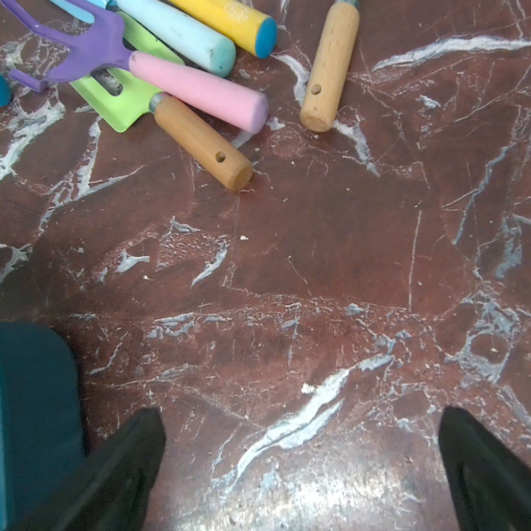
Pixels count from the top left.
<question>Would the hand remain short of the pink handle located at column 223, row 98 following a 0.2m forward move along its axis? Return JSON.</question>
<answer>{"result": false}</answer>
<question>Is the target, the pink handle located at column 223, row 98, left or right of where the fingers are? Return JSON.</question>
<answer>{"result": "left"}</answer>
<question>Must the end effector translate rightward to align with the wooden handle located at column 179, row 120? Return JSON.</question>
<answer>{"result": false}</answer>
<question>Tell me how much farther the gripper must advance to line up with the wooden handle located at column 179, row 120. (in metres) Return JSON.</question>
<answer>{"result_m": 0.168}</answer>
